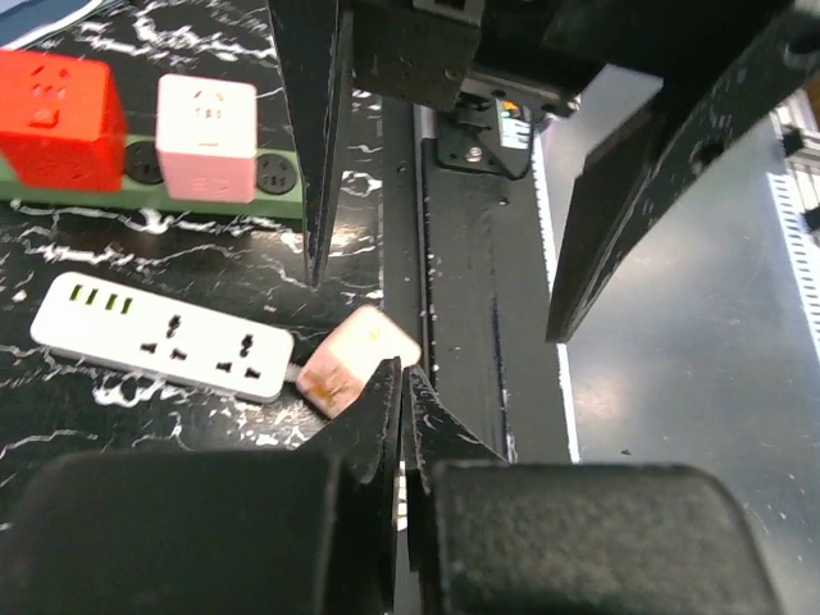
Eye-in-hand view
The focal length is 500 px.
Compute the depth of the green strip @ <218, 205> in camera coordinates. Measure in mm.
That's 386 mm.
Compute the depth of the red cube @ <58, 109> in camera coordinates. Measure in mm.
That's 293 mm.
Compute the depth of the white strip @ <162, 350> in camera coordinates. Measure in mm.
That's 328 mm.
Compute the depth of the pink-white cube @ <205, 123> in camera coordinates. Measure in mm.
That's 320 mm.
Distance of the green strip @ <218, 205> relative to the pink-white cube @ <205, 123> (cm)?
About 7.8 cm, straight-line.
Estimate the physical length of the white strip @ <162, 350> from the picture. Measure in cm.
It measures roughly 15.9 cm.
